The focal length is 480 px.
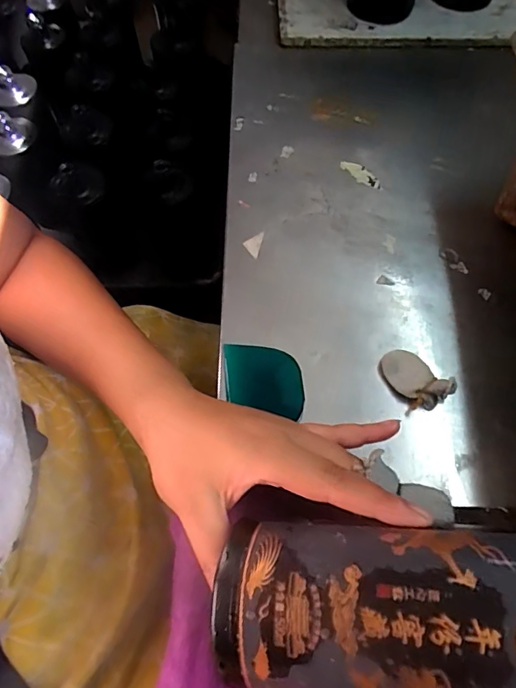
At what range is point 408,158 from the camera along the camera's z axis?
0.483 m

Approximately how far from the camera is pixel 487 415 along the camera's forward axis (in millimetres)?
367

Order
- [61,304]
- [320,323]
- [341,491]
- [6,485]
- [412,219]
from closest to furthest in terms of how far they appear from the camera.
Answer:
[341,491] → [6,485] → [61,304] → [320,323] → [412,219]

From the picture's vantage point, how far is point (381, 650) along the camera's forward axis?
0.643 ft

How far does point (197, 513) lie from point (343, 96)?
1.512ft

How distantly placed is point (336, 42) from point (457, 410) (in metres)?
0.437

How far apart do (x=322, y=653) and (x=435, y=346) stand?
10.10 inches

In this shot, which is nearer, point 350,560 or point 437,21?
point 350,560

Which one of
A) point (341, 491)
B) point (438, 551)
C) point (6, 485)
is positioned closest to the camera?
point (438, 551)

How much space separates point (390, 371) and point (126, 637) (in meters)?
0.290

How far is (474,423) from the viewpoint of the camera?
0.367m

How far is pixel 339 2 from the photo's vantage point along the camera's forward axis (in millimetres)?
563

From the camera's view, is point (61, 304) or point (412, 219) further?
point (412, 219)

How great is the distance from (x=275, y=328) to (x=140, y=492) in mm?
180

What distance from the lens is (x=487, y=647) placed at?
18.4 centimetres

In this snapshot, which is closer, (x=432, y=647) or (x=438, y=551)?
(x=432, y=647)

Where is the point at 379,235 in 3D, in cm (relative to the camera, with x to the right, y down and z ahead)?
(11.2, -10.0, 44.1)

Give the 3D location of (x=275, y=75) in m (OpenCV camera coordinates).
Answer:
(0.019, -0.297, 0.531)

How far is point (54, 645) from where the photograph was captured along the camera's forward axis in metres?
0.328

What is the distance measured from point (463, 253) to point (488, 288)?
3.9 centimetres

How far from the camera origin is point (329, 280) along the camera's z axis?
0.421 m

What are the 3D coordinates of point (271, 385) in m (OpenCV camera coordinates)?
(0.011, 0.032, 0.377)

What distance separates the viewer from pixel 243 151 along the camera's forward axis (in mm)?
491
